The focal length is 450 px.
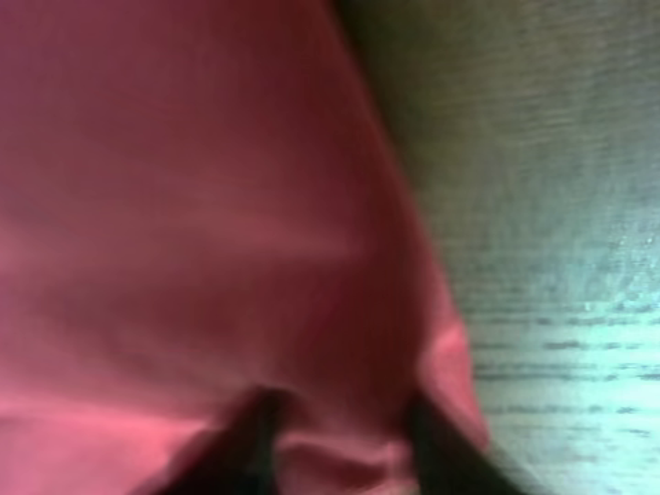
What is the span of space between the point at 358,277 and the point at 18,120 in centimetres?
8.2

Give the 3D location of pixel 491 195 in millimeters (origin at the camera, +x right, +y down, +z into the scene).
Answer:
(32, -10, 88)

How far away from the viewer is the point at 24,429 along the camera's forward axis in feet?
0.458

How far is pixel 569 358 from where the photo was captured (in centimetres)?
10.0

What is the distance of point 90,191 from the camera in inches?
4.04

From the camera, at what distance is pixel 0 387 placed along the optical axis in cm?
13.2

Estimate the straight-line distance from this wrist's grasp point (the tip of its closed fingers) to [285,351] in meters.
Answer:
0.021

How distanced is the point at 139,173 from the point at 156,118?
0.044ft

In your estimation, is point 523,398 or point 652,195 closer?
point 652,195

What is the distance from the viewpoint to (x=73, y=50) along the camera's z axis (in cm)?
9.0

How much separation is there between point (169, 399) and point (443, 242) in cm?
8.5

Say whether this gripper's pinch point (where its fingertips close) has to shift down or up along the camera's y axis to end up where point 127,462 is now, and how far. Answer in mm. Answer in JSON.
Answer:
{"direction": "down", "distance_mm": 32}

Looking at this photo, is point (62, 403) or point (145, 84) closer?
point (145, 84)

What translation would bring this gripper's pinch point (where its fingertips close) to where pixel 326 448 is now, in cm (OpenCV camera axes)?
(-0.3, 1.6, 1.7)

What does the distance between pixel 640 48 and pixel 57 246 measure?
0.129 m

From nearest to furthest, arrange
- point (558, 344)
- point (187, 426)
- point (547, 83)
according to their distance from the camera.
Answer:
point (547, 83) < point (558, 344) < point (187, 426)

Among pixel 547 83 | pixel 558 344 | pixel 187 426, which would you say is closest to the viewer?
pixel 547 83

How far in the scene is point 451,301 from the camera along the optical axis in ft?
0.330

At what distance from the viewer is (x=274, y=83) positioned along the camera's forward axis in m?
0.087

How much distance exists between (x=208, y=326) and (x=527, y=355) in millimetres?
77

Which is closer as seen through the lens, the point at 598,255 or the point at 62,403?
the point at 598,255

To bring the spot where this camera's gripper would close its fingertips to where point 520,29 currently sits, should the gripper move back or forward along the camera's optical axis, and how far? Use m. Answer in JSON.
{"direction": "back", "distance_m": 0.020}

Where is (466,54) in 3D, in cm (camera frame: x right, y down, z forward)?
(2.4, -3.5, 7.9)

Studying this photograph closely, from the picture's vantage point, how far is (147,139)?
0.313 feet

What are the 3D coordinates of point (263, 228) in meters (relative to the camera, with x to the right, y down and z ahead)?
(-0.015, -0.004, 0.100)

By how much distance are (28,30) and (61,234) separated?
45mm

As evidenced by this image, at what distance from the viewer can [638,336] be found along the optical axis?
9.4 centimetres
